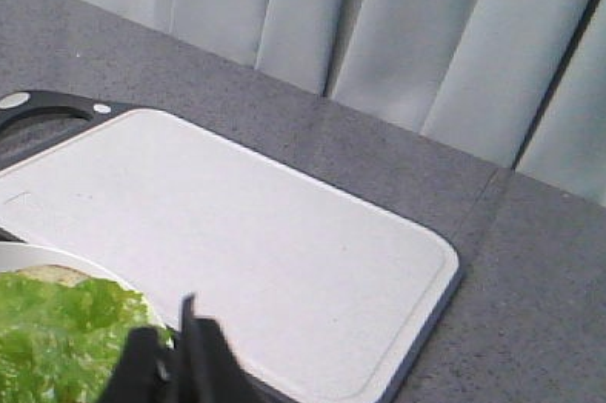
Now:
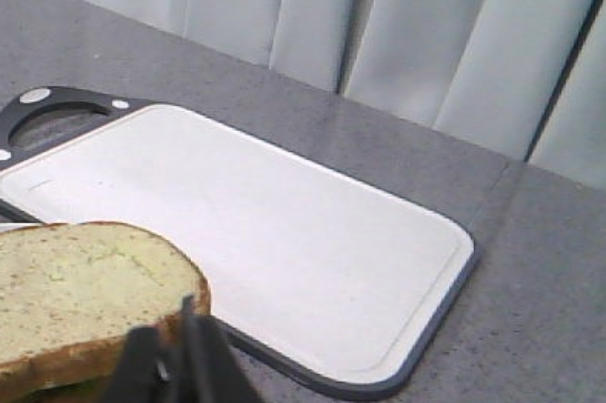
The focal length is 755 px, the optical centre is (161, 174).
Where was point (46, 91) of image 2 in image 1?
[25, 95]
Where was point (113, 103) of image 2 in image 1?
[94, 108]
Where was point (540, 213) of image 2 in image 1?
[527, 223]
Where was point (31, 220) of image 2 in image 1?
[8, 238]
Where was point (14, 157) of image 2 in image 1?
out of view
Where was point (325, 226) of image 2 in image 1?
[308, 240]
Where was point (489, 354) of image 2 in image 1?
[473, 377]
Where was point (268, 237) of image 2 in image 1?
[250, 252]
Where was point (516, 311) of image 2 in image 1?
[500, 330]
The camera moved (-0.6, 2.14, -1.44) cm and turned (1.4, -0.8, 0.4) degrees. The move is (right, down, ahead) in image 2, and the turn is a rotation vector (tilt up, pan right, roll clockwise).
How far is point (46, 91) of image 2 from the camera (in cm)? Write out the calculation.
Match in image 1: (25, 95)
Lens distortion: small
With the camera's turn undone = (25, 95) rotated by (-1.4, 0.8, -0.4) degrees = (36, 115)
Parallax in y = 115 − 91 = 24 px
Pixels from centre = 115 − 174 = -59 px
Depth = (focal length × move down − pixels from centre × move ahead) / parallax = (755 × 2.14 − (-59) × (-1.44)) / 24 = (1615.7 − 84.96) / 24 = 1530.74 / 24 = 63.8 cm
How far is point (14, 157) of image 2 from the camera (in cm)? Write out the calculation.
Match in image 1: out of view, so can't triangulate
Depth ≈ 57.5 cm
